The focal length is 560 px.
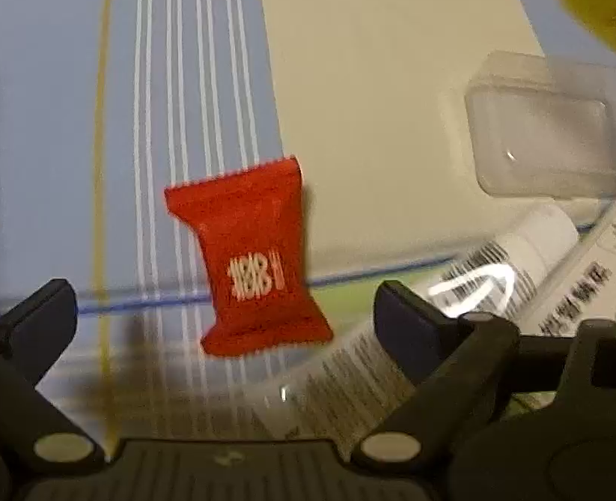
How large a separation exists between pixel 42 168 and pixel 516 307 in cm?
19.5

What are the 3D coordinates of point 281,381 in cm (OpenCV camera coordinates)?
(-0.9, 4.8, 19.9)

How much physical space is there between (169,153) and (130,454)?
0.563 ft

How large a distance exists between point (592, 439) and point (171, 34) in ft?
0.758

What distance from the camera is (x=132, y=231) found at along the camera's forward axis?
0.675ft

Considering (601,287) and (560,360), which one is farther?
(601,287)

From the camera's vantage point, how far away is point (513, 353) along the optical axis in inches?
3.67

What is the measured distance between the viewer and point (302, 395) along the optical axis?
0.197 meters

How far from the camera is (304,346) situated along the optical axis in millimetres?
204

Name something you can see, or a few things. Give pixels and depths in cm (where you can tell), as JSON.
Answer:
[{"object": "clear tray", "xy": [542, 135]}, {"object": "red candy", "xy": [257, 262], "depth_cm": 18.4}]

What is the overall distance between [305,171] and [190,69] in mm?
69

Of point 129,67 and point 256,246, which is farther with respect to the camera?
point 129,67

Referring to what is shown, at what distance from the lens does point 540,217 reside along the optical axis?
208 mm

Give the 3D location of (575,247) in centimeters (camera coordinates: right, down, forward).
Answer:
(10.8, 0.3, 20.8)

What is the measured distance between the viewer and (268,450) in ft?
0.215

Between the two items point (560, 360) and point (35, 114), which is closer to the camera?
point (560, 360)

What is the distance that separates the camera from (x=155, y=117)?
0.221 metres

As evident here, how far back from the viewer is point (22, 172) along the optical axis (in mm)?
205
